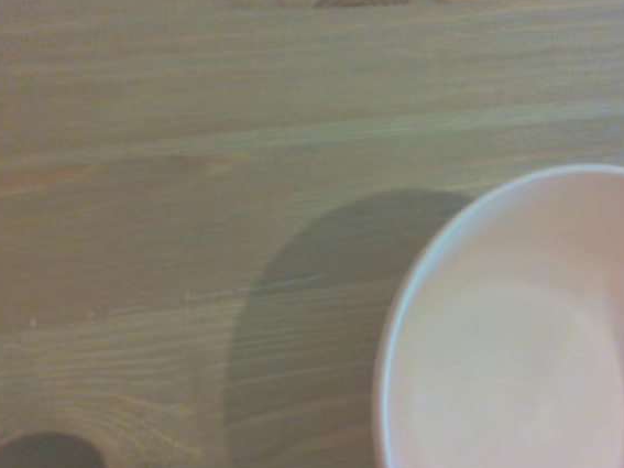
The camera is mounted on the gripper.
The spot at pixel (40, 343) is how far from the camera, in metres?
0.193 m

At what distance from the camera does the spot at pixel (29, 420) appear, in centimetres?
18.8 cm

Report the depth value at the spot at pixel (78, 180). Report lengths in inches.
8.0 in

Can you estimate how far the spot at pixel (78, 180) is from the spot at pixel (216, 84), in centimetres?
5.2 cm

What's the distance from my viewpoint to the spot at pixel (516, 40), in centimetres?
24.5 cm

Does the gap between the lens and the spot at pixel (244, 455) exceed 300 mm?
no

